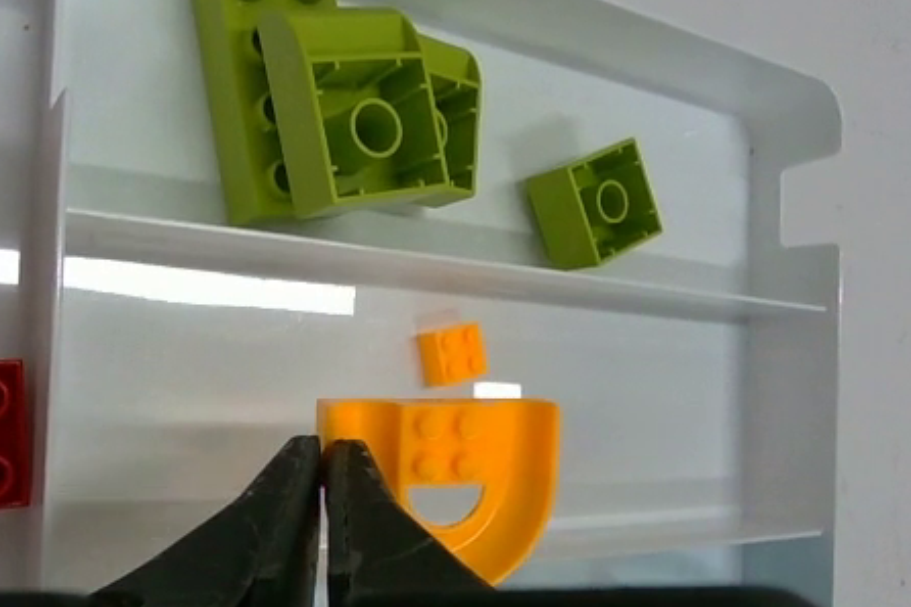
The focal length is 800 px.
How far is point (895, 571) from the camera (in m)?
0.364
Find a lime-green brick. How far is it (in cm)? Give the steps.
Pixel: (593, 205)
Edge pixels: (540, 230), (648, 188)
Apparent size = √((648 − 540)² + (230 − 188)²) = 116 px
Real size ≈ 3.7 cm
Distance = focal length × real size / apparent size = 800 × 3.7 / 116 = 25.5 cm
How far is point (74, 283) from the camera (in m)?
0.189
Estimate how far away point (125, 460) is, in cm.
19.4
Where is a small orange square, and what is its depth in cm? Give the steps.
Pixel: (452, 352)
Edge pixels: (422, 361), (482, 349)
Apparent size = √((482 − 422)² + (361 − 349)²) = 61 px
Real size ≈ 1.8 cm
Distance = focal length × real size / apparent size = 800 × 1.8 / 61 = 23.6 cm
